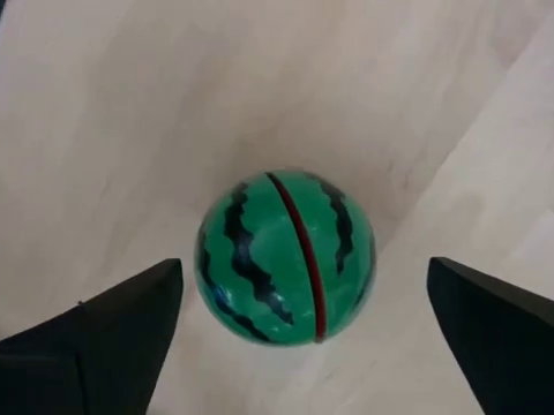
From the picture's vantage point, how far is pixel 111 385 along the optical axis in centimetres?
6.8

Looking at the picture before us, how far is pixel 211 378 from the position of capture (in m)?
0.174

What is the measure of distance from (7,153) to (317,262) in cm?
13.9

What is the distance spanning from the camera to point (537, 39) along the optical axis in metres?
0.136

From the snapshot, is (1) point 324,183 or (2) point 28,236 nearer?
(1) point 324,183

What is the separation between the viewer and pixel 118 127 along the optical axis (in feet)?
0.490

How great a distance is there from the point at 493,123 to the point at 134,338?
0.141 metres

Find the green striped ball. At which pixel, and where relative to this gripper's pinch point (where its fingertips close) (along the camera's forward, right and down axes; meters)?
(287, 273), offset (-0.009, -0.004, -0.001)

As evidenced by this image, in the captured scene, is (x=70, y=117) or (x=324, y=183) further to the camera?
(x=70, y=117)

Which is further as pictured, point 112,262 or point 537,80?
point 112,262

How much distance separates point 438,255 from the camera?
156 millimetres

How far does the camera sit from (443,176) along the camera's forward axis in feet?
0.489

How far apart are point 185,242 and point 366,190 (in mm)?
78

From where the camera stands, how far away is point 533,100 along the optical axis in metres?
0.141

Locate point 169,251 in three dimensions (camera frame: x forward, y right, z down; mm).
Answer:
(160, -46, 19)

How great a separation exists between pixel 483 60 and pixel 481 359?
0.346ft

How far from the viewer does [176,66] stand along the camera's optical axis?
0.468ft

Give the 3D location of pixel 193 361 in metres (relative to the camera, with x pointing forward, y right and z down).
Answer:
(0.173, -0.039, 0.071)
